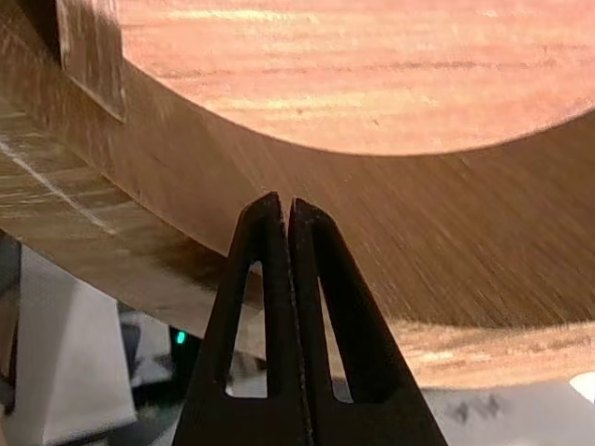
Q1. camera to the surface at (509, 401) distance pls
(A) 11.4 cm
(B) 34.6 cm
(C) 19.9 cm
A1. B

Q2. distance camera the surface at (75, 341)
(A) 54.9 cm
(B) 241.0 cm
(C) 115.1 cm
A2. A

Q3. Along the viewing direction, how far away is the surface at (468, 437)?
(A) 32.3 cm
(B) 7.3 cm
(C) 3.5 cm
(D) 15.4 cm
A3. A

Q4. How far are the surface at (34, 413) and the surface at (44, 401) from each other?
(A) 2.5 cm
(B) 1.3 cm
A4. A

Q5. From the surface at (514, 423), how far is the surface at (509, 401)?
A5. 1.5 cm

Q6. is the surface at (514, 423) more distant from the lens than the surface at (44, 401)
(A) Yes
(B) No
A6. B

